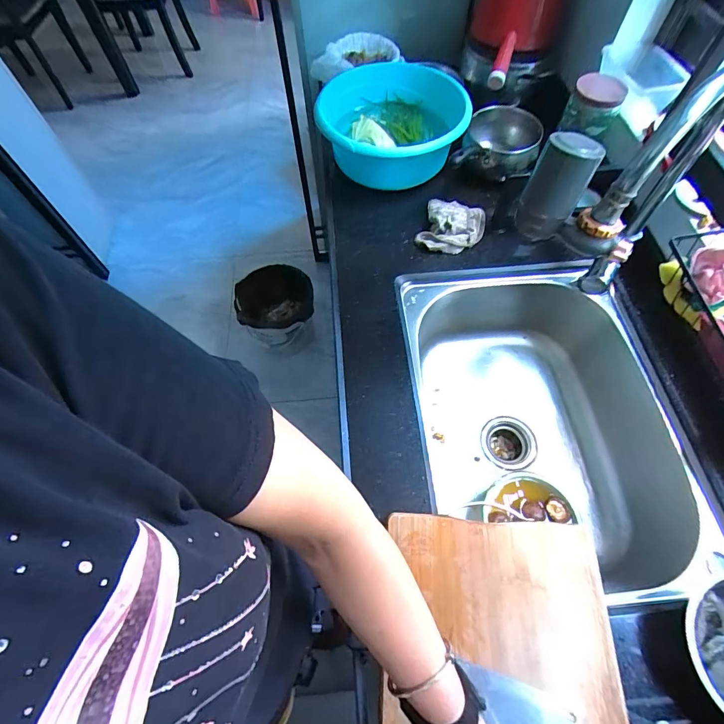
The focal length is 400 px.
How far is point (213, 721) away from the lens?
191mm

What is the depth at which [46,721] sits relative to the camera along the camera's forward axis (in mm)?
131

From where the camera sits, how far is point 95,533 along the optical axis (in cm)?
14.1

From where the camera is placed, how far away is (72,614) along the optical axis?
132 mm

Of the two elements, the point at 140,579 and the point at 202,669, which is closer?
the point at 140,579

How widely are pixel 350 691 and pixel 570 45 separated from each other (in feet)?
5.133

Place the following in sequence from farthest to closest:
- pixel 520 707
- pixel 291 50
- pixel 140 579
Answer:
pixel 291 50 > pixel 520 707 > pixel 140 579

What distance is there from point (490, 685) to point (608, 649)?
149 mm

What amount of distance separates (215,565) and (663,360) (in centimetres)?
75.1

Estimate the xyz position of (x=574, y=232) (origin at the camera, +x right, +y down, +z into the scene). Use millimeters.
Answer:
(253, -155, 476)

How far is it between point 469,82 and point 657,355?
2.696ft

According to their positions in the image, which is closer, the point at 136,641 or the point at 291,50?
the point at 136,641

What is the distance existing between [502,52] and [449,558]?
1.002 m

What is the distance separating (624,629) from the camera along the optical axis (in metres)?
0.500

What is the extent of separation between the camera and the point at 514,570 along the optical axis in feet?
1.673

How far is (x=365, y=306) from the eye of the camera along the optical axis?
0.737 m

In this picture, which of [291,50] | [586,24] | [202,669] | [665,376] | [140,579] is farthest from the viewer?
[291,50]

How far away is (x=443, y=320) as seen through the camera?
844 millimetres

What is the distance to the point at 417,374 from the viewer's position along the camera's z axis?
0.813 meters

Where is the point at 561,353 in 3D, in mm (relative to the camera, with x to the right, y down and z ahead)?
(434, -18, 866)

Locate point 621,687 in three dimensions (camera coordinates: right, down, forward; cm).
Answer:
(29.5, 37.1, 45.4)

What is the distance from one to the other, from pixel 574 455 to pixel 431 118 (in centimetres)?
78.7

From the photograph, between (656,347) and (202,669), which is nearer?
(202,669)
